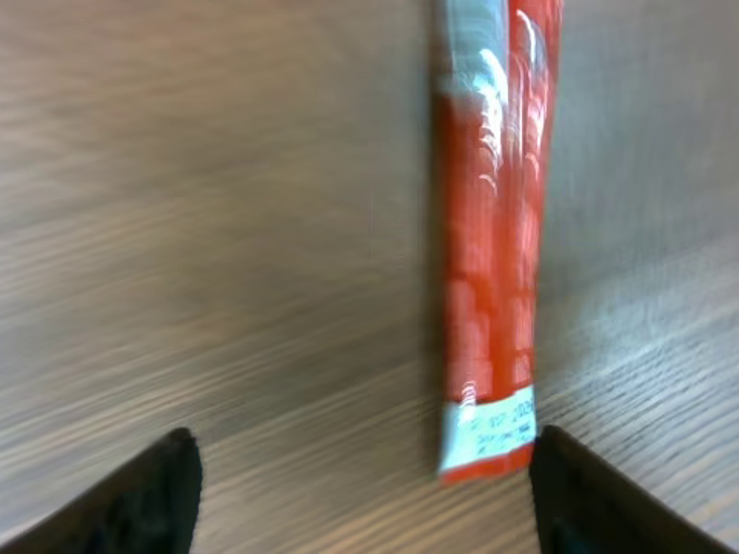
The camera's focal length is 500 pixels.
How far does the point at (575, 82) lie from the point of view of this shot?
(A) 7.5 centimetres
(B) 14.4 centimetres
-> (B) 14.4 centimetres
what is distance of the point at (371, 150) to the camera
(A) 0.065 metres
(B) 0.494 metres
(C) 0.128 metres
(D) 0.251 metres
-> (C) 0.128 metres
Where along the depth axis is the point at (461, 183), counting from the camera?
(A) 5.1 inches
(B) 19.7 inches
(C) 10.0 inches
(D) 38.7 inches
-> (A) 5.1 inches
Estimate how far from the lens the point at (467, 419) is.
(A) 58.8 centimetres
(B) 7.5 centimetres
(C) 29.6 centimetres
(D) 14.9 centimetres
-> (D) 14.9 centimetres
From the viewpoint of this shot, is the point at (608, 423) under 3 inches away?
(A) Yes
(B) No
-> (B) No
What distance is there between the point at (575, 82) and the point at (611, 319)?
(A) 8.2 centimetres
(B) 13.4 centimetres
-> (A) 8.2 centimetres
